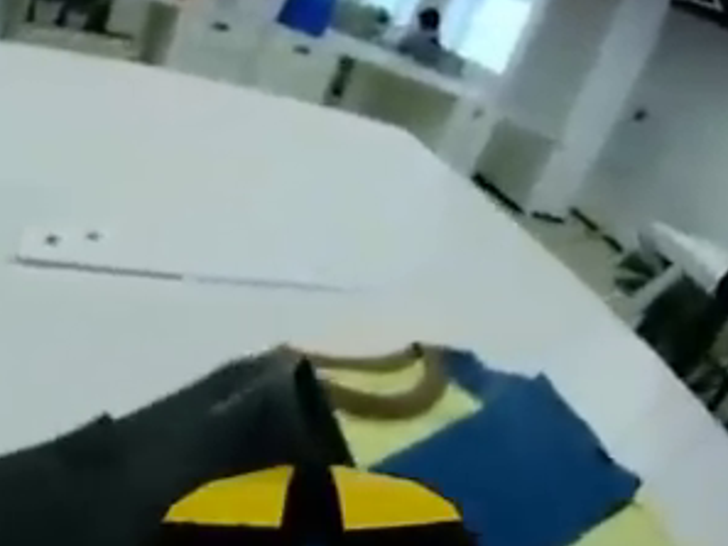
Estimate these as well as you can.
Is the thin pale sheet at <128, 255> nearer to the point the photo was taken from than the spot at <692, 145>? Yes.
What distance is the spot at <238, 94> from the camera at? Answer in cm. 85.2
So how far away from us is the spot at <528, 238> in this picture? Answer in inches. 32.3
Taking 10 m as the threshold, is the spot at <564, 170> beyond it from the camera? No.
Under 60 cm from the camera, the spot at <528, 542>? Yes.
